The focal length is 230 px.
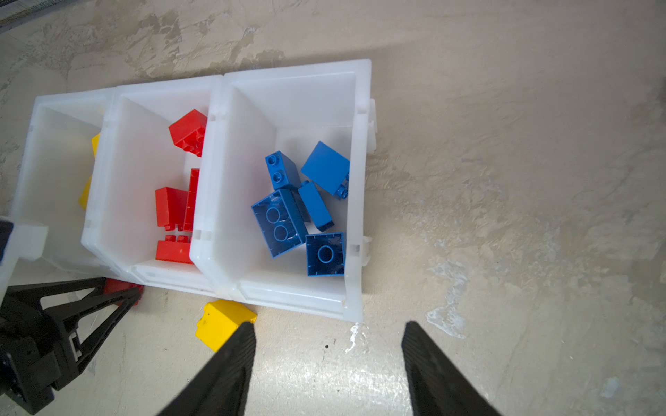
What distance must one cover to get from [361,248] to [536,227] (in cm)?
15.8

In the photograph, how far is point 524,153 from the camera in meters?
0.20

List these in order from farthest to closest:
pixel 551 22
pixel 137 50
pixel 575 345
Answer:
pixel 137 50 → pixel 551 22 → pixel 575 345

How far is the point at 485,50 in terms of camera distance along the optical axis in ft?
0.72

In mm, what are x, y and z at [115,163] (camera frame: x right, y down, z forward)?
(-200, -38, 219)

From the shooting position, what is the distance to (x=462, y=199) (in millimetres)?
209

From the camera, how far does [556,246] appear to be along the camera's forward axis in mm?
188

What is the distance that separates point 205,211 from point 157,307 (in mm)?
181

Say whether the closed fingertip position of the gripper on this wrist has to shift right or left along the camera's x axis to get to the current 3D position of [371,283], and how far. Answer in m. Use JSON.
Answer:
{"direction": "right", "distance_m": 0.039}

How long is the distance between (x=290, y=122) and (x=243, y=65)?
116 millimetres

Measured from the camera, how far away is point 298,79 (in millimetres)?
176

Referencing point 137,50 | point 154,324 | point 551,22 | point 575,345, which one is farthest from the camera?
point 137,50

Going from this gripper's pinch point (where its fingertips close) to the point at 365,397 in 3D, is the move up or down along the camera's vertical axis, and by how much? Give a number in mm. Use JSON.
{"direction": "down", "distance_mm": 110}

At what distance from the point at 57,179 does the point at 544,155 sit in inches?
19.72

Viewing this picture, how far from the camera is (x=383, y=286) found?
0.22m

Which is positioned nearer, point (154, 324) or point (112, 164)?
point (112, 164)

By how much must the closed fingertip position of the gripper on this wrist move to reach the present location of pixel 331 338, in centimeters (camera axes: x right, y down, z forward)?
(0.1, 6.7, 12.8)

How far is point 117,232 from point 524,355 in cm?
36.8

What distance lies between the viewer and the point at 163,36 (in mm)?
332

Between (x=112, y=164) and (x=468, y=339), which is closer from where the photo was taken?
(x=468, y=339)

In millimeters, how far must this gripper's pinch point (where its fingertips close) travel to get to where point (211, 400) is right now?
46

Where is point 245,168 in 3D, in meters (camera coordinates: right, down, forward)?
(-0.075, -0.032, 0.211)

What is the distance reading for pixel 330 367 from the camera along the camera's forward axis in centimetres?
22.1

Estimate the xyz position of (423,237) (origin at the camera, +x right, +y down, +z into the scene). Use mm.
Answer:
(86, 26, 214)

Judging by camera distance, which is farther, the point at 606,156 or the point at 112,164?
the point at 112,164

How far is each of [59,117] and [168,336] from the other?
0.26m

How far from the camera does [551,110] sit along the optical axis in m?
0.20
